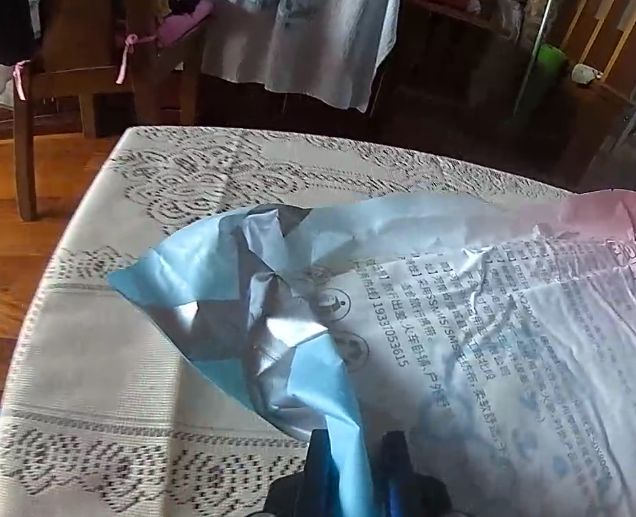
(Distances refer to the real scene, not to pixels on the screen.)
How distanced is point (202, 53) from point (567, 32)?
1.84 meters

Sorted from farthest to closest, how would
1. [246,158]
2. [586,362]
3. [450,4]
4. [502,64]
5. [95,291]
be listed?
[502,64], [450,4], [246,158], [95,291], [586,362]

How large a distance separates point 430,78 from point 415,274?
2096 mm

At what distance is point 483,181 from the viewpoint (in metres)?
0.45

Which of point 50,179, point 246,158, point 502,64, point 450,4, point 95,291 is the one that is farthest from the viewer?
point 502,64

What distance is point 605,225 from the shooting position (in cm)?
22.0

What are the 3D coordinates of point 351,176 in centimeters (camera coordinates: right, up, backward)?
(3.1, 7.8, -39.0)

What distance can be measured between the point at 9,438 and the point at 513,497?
24.3cm

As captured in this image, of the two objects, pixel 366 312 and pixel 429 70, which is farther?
pixel 429 70

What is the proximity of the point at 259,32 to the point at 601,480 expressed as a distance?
4.072 feet

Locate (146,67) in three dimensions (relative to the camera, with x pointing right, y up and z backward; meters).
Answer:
(-0.362, 0.416, -0.765)

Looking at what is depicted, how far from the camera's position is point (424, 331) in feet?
0.51

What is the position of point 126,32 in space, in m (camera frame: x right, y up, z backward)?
(-0.396, 0.484, -0.709)

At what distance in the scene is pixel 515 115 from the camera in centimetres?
192.5

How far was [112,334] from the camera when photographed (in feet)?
0.73

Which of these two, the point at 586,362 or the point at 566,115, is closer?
the point at 586,362

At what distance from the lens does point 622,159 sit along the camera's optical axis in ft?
9.14

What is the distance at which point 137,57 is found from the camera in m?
0.74

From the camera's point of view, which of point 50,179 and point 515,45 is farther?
point 515,45

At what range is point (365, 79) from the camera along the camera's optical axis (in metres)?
1.16

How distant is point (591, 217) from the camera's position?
0.22m

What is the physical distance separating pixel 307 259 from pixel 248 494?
0.11 m
